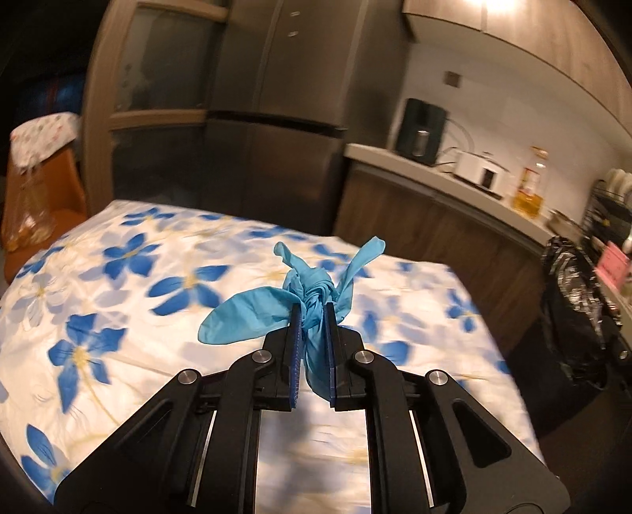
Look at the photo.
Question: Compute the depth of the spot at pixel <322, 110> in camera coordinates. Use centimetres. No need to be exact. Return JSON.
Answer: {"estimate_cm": 68}

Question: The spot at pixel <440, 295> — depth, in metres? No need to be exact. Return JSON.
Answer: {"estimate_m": 0.37}

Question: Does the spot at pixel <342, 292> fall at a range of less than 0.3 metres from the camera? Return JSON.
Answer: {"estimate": true}

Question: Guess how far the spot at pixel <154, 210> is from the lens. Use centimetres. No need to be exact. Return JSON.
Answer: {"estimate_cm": 39}

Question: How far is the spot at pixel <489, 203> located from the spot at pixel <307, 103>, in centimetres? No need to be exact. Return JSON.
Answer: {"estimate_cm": 68}

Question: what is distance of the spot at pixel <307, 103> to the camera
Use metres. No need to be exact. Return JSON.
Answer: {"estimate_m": 0.69}

